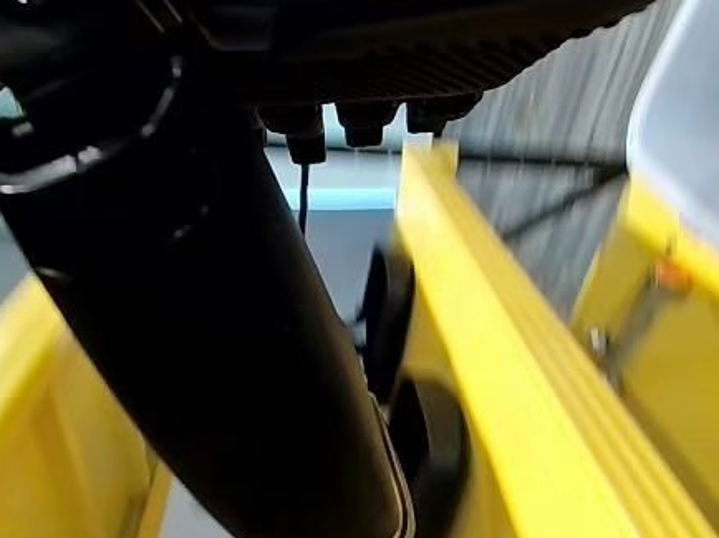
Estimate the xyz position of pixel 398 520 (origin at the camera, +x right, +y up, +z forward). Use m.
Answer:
(0.009, -0.062, 0.123)

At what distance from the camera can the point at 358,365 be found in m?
0.103

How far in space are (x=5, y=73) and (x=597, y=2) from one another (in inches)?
2.68

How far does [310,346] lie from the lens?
0.086 meters

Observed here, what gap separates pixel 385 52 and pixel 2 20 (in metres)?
0.043

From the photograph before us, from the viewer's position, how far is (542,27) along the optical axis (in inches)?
2.51

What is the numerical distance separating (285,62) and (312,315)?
0.041 meters

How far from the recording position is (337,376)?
93 millimetres

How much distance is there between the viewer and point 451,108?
0.342 feet

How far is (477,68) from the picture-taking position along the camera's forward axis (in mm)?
70

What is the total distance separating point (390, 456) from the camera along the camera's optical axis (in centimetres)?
11.7

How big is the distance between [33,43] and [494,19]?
0.173 feet

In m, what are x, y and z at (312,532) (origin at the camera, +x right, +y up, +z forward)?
(-0.010, -0.057, 0.108)

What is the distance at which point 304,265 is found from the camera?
0.271 ft

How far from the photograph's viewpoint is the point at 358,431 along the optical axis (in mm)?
101

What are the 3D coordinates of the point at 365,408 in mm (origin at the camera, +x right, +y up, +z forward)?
(1, -29, 104)
